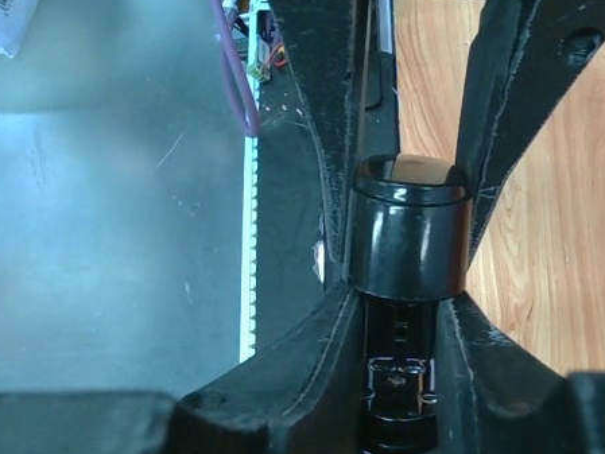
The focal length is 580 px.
I'd like to know which is nearer the camera: the spot at pixel (547, 441) or the spot at pixel (365, 350). Answer in a sentence. -> It's the spot at pixel (547, 441).
How much extra depth does the spot at pixel (93, 47) have over the spot at pixel (526, 109)? I need it in centimetres. Answer in a sentence. -> My estimate is 46.8cm.
How much farther from the camera is the spot at pixel (162, 325) than the spot at pixel (422, 236)? I need it in centimetres. Tell me briefly. -> Looks like 37.1cm.
Report the depth value at the spot at pixel (454, 55). I need it in centimetres. Tell me briefly. -> Close to 46.3cm.
How far do you reckon the spot at pixel (93, 47) is from the spot at pixel (422, 236)? I need it in centimetres. Tell me briefly. -> Just about 54.4cm.
